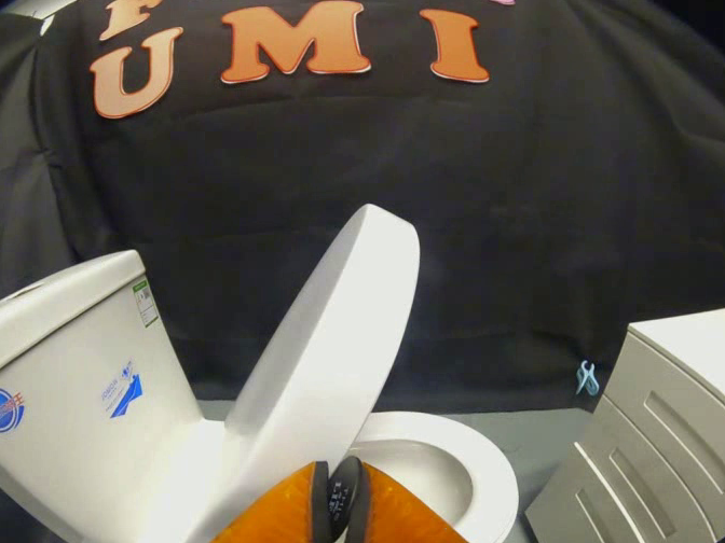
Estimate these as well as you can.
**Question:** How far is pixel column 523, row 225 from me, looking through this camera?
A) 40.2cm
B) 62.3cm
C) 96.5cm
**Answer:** C

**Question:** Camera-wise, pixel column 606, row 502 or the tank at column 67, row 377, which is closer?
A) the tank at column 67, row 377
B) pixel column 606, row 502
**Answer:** A

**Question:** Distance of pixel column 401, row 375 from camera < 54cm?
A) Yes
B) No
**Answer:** B

